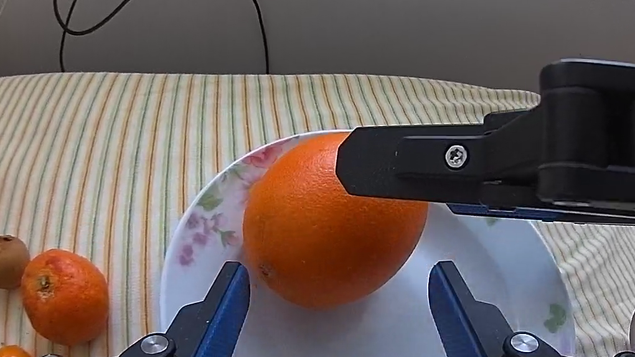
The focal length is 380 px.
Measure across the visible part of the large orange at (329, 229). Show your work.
Actual size ≈ 5.8 cm
Opposite edges: (265, 173), (387, 281)
Size in the image = √((387 - 265)² + (281 - 173)²) = 163 px
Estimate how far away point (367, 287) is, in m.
0.130
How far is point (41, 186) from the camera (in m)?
0.162
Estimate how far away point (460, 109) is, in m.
0.301
